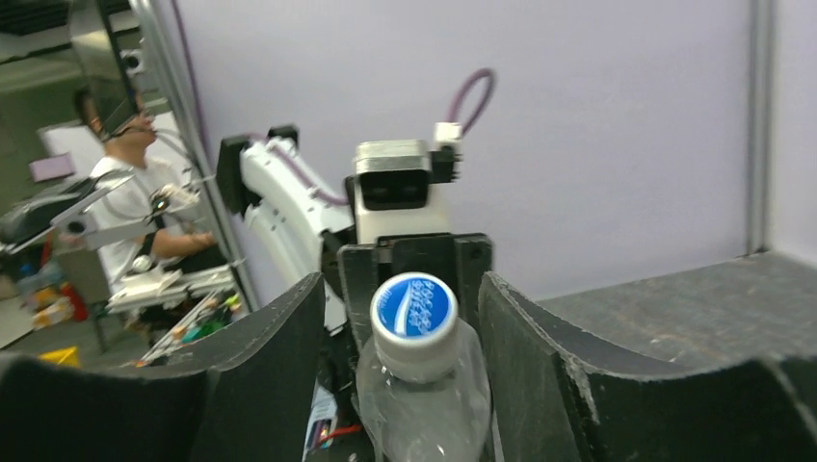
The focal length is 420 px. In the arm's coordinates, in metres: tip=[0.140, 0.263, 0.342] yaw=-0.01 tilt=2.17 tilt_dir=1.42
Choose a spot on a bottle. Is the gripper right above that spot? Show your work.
Bottle: at (424, 390)
Going straight down, the gripper lands at: (402, 279)
Gap right in the image ≈ 0.000 m
Gap up in the image ≈ -0.012 m
Image right, in the arm's axes = (cos(yaw), sin(yaw)) = (cos(-0.01), sin(-0.01)) = (1.000, -0.010)
Image up, in the arm's axes = (-sin(yaw), cos(yaw)) = (0.010, 1.000)
Move = gap right × image right + gap up × image up = 0.000 × (1.000, -0.010) + (-0.012) × (0.010, 1.000) = (0.000, -0.012) m
Goal = tip + move = (0.140, 0.263) + (0.000, -0.012) = (0.140, 0.251) m
Distance to move = √(0.000² + (-0.012)²) = 0.012 m
Lined up (within 0.02 m)? 0.012 < 0.02, so yes
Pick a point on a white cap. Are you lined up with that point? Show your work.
White cap: at (415, 307)
Going straight down, the gripper lands at: (402, 279)
Gap right in the image ≈ 0.004 m
Gap up in the image ≈ -0.013 m
Image right, in the arm's axes = (cos(yaw), sin(yaw)) = (cos(-0.01), sin(-0.01)) = (1.000, -0.010)
Image up, in the arm's axes = (-sin(yaw), cos(yaw)) = (0.010, 1.000)
Move = gap right × image right + gap up × image up = 0.004 × (1.000, -0.010) + (-0.013) × (0.010, 1.000) = (0.004, -0.013) m
Goal = tip + move = (0.140, 0.263) + (0.004, -0.013) = (0.144, 0.250) m
Distance to move = √(0.004² + (-0.013)²) = 0.014 m
Lined up (within 0.02 m)? 0.014 < 0.02, so yes
